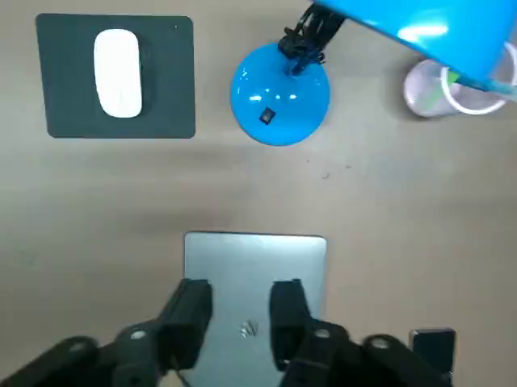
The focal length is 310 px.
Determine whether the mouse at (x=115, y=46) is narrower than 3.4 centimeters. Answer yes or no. No
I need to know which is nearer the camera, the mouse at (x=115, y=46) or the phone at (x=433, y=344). That's the mouse.
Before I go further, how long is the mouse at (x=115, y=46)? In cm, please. I'd guess 11.1 centimeters.
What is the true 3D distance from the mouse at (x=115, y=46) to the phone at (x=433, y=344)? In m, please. Around 0.656 meters, point to point.
